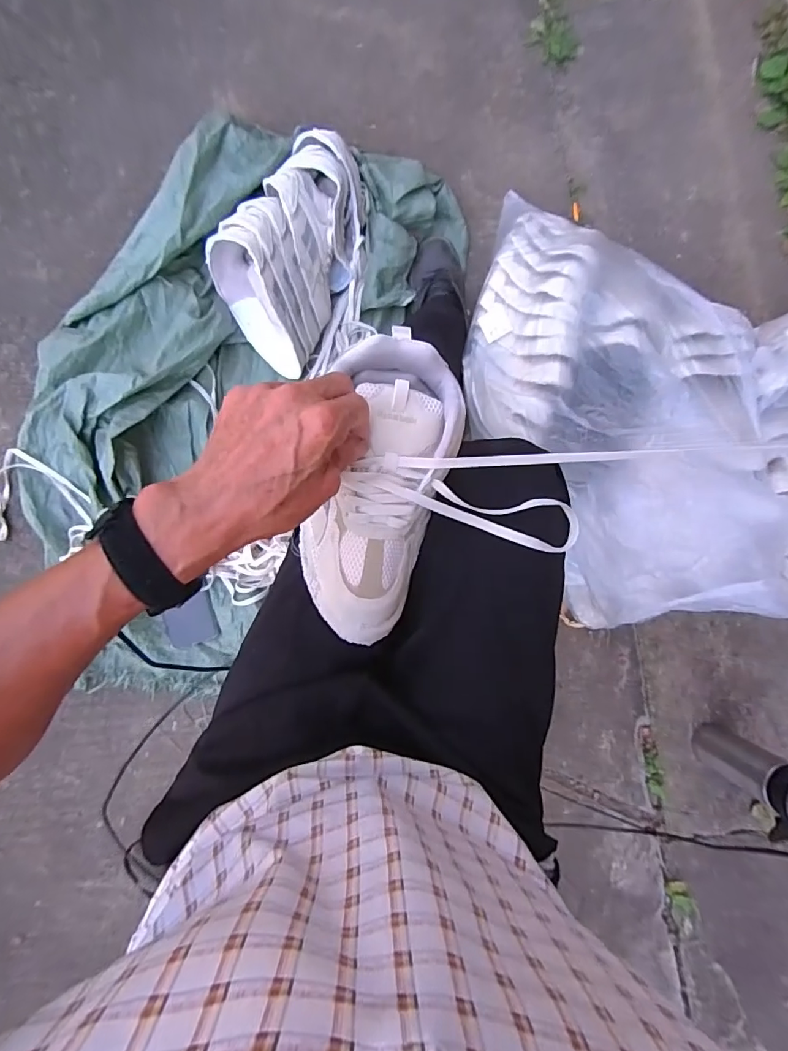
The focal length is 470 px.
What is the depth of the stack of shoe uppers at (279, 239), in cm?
77.3
